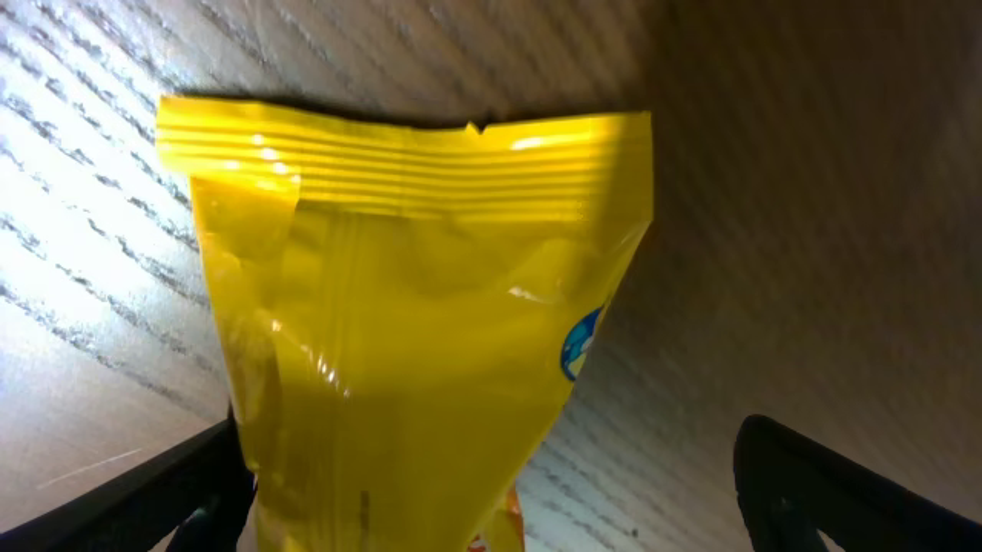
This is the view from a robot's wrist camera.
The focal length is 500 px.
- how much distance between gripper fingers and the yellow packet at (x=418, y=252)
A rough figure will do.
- It measures 2 inches.
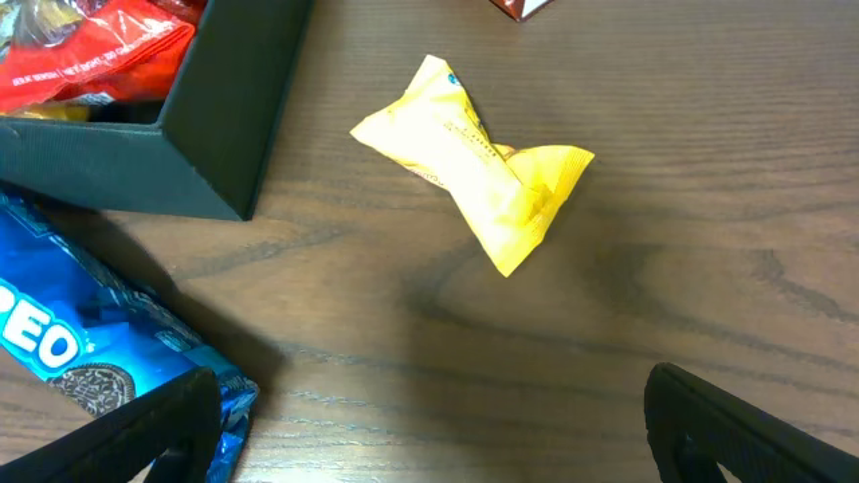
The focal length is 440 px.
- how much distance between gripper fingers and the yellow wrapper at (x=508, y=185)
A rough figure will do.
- It measures 4 inches.
